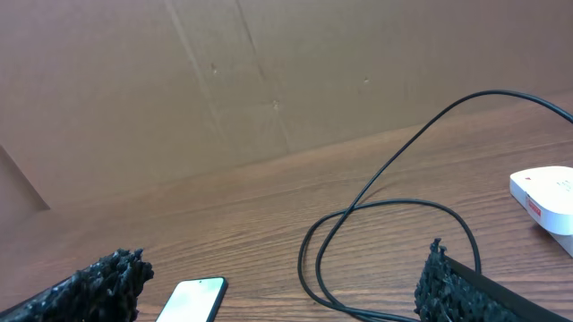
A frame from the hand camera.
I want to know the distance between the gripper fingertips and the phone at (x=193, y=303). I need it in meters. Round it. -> 0.30 meters.
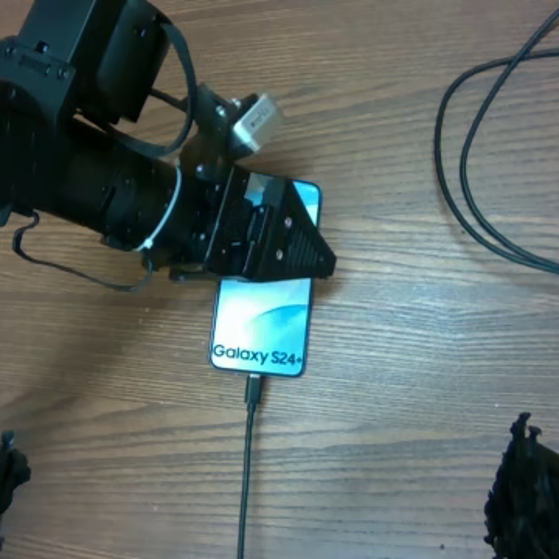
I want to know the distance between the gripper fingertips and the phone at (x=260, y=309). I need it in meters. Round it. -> 0.31 meters.
